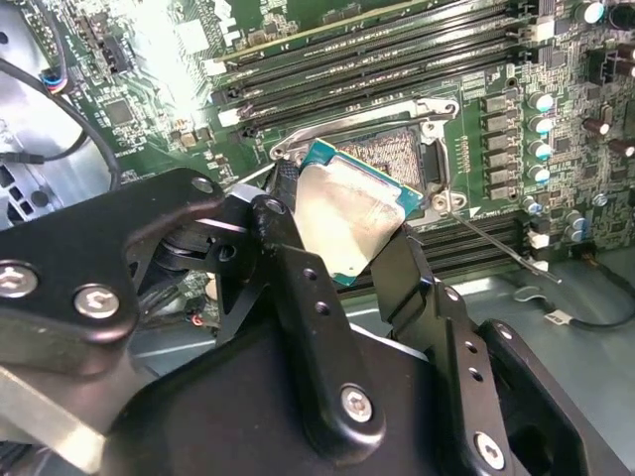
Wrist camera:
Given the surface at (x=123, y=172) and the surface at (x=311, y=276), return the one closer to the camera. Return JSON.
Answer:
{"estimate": "surface at (x=311, y=276)"}
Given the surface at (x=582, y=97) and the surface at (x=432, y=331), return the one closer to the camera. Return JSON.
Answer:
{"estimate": "surface at (x=432, y=331)"}
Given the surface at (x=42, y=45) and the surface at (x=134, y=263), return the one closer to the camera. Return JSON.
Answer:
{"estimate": "surface at (x=134, y=263)"}
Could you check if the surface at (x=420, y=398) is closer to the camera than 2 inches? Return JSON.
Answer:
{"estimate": false}
